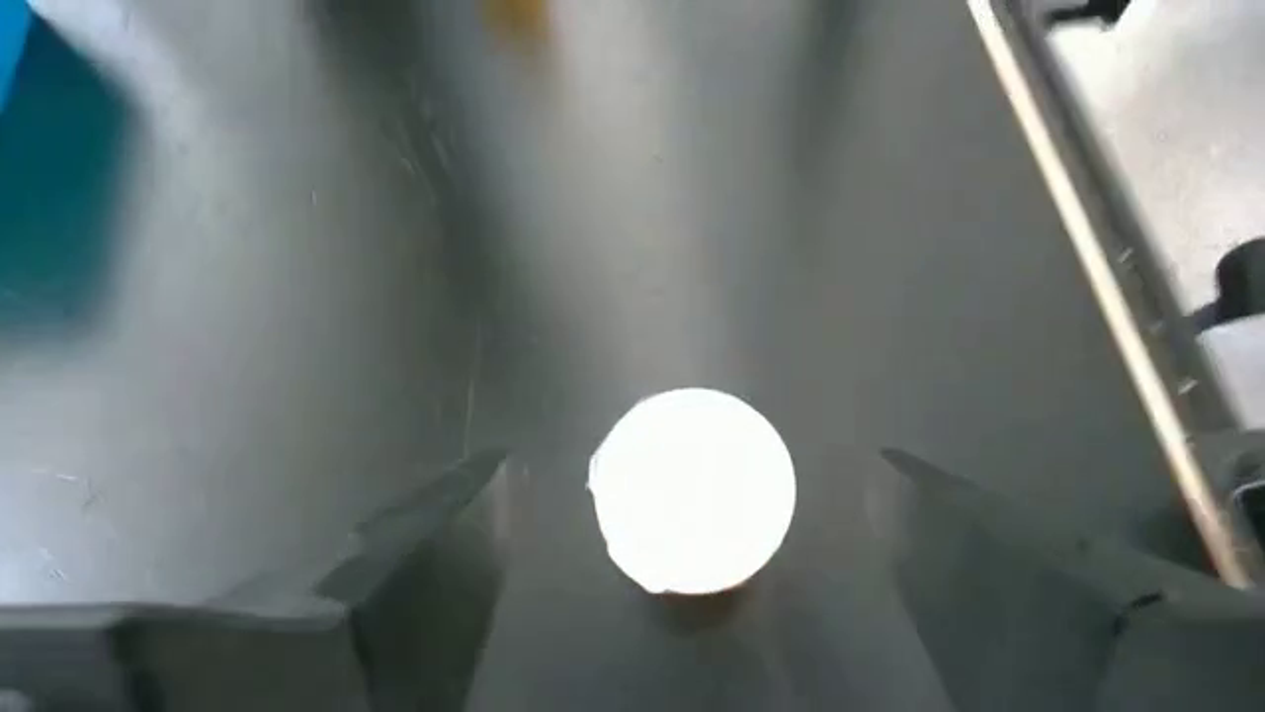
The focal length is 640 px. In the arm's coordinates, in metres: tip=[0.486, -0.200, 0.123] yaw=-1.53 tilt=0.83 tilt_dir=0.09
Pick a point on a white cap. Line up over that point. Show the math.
White cap: pixel (692, 487)
Going straight down, the gripper lands at: (692, 527)
Error right in the picture ≈ 0.000 m
Error up in the picture ≈ 0.009 m
Picture right, in the arm's axes = (cos(yaw), sin(yaw)) = (cos(-1.53), sin(-1.53)) = (0.041, -0.999)
Picture up, in the arm's axes = (-sin(yaw), cos(yaw)) = (0.999, 0.041)
Move = error right · picture right + error up · picture up = 0.000 · (0.041, -0.999) + 0.009 · (0.999, 0.041) = (0.009, 0.000) m
New position = tip + move = (0.486, -0.200) + (0.009, 0.000) = (0.495, -0.200) m
Distance to move = √(0.009² + 0.000²) = 0.009 m
Lined up before the move (within 0.02 m)? 0.009 < 0.02, so yes
